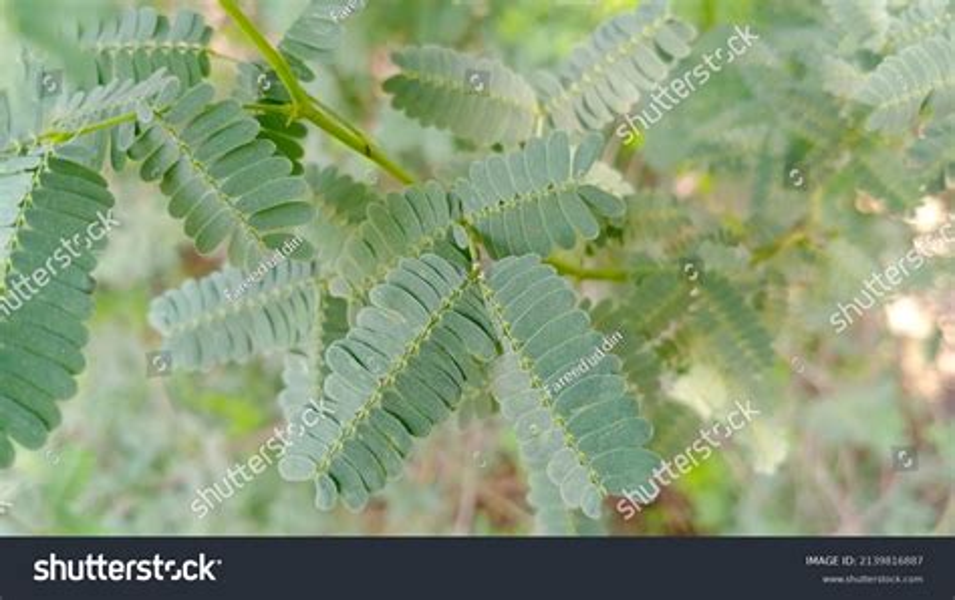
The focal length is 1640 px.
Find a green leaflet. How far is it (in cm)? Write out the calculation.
Location: (557, 403)
Opposite edges: (506, 258), (609, 494)
Apparent size = √((609 − 506)² + (494 − 258)²) = 257 px
Actual size ≈ 4.2 cm
Distance from the camera = focal length × actual size / apparent size = 1640 × 4.2 / 257 = 26.8 cm
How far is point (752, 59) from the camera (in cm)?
36.2
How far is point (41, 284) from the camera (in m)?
0.26
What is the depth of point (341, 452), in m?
0.26
